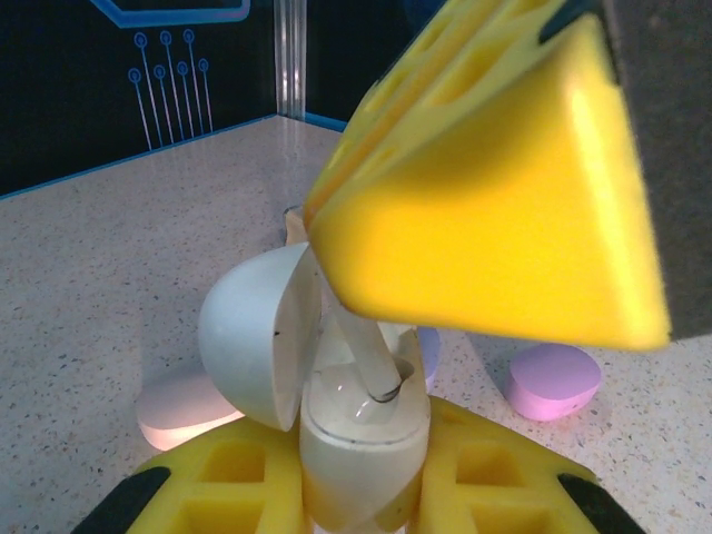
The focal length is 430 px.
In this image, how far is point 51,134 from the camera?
48.7cm

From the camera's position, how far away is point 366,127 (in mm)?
71

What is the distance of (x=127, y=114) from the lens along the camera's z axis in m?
0.553

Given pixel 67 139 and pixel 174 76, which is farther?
pixel 174 76

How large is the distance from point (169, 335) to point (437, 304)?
282 mm

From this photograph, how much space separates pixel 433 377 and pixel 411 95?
8.45 inches

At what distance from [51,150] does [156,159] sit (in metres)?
0.110

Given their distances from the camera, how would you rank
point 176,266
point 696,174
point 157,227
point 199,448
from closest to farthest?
1. point 696,174
2. point 199,448
3. point 176,266
4. point 157,227

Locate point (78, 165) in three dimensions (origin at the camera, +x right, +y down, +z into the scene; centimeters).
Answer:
(-33.9, -12.3, 52.3)

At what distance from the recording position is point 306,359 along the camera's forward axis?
0.231 feet

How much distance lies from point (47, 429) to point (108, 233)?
0.212m

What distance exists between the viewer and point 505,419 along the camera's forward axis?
25.5 centimetres

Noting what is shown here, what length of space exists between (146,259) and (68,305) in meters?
0.071

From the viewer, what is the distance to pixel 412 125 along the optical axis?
5.1 cm

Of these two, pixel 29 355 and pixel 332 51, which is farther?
pixel 332 51

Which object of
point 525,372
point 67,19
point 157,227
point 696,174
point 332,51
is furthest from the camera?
point 332,51

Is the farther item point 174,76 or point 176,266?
point 174,76

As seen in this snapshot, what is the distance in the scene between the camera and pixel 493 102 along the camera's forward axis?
1.48 inches

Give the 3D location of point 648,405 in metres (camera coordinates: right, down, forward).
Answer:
(0.185, 0.088, 0.271)

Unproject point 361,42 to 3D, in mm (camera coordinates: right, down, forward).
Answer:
(8, -351, 677)

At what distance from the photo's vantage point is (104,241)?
1.255 feet

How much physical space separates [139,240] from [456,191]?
39.9cm

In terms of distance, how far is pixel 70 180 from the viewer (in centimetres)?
47.8
